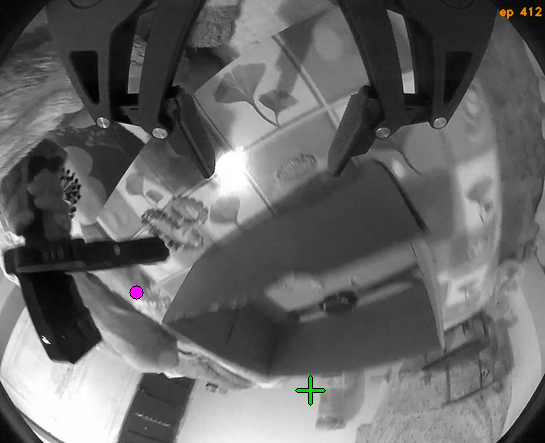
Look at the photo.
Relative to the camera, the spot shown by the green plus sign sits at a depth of 1487 millimeters.
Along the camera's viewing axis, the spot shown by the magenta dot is 395 millimeters out.
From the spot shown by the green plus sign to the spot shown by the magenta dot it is 1891 millimeters.
